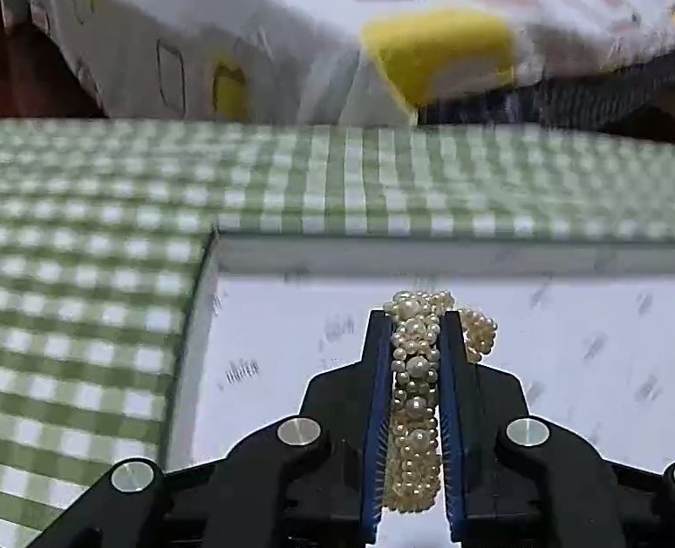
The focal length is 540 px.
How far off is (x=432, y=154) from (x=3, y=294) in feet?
1.202

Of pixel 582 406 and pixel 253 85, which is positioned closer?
pixel 582 406

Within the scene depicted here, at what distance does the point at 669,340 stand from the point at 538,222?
0.126 meters

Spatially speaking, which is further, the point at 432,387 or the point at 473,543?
the point at 432,387

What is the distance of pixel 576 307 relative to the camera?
0.317m

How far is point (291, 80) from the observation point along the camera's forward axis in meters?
0.541

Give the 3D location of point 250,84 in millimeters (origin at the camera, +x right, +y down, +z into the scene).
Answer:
(-107, -220, 605)

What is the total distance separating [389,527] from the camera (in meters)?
0.220

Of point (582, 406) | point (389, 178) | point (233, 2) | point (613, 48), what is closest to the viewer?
point (582, 406)

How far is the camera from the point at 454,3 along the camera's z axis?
0.575 m

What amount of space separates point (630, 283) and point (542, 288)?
6.9 centimetres

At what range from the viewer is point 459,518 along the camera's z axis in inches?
2.55

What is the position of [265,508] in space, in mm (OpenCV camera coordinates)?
(-10, 30, 64)

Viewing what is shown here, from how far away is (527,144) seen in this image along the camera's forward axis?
49.2 cm

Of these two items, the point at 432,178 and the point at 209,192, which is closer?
the point at 209,192

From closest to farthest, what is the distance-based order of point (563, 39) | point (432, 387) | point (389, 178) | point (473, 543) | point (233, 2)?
point (473, 543), point (432, 387), point (389, 178), point (233, 2), point (563, 39)

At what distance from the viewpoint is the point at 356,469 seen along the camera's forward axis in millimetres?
75

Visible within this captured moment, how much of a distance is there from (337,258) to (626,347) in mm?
185

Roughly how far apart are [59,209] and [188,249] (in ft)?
0.378

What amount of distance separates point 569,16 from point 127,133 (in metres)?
0.663

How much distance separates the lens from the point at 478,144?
0.483m

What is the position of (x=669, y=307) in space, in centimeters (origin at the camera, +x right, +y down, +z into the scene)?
(22.2, 3.0, 31.5)

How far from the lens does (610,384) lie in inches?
10.78
